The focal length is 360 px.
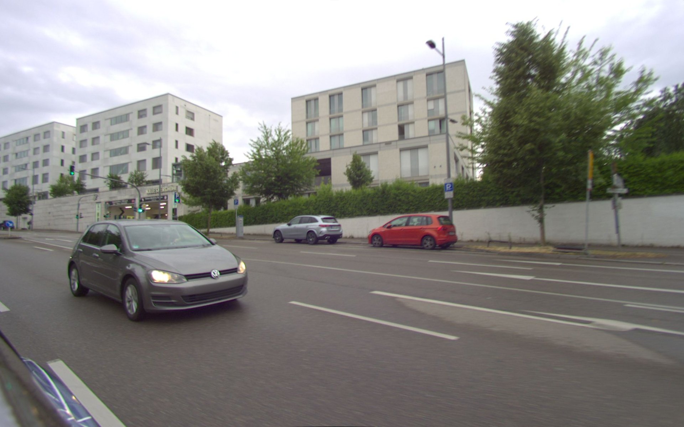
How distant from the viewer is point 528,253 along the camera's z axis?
1274 centimetres

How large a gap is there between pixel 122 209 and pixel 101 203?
333 cm

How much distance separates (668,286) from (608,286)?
3.93ft

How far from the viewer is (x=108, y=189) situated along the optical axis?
189 feet

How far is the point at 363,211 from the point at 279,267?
15679 millimetres

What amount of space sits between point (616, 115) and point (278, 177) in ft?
89.4

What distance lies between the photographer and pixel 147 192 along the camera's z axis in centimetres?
5293

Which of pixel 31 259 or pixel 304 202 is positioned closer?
pixel 31 259

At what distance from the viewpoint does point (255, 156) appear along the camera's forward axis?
33586mm

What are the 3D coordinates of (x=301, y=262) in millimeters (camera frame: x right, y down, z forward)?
(-1176, 1623, 11818)

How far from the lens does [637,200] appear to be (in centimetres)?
1607

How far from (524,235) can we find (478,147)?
694 centimetres

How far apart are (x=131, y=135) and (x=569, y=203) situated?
67.6m

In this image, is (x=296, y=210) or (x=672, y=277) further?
(x=296, y=210)

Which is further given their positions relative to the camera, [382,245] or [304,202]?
[304,202]

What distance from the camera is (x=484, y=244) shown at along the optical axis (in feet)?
58.6

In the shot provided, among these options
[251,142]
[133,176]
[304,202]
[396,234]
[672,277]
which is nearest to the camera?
[672,277]

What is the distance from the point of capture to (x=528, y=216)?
61.9 ft

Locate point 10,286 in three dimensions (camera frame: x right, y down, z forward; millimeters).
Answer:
(-7014, 1564, 7644)

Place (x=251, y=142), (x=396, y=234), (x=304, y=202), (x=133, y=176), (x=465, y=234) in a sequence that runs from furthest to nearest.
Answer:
(x=133, y=176), (x=251, y=142), (x=304, y=202), (x=465, y=234), (x=396, y=234)

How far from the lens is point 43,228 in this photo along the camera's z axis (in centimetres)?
6453

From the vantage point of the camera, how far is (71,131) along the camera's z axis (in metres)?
76.8

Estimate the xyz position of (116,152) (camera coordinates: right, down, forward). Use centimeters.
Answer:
(-4115, -1087, 6651)
